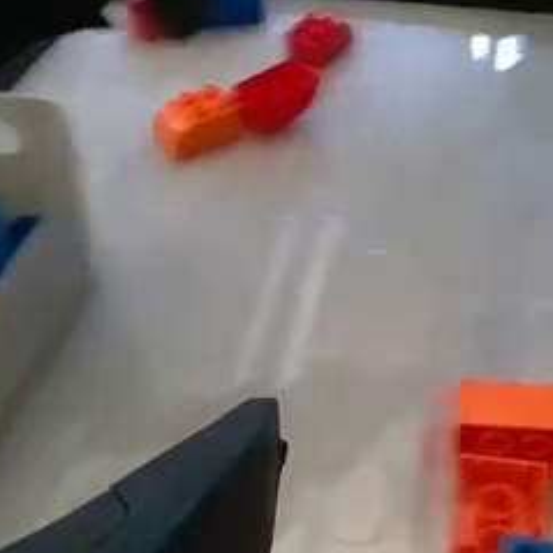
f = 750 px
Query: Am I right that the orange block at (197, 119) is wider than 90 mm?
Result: no
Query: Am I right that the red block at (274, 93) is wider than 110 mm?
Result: no
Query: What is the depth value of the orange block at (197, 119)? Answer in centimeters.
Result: around 43 cm
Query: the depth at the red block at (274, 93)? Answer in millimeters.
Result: around 449 mm
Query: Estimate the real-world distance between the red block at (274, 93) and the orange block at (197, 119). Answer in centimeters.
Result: around 5 cm
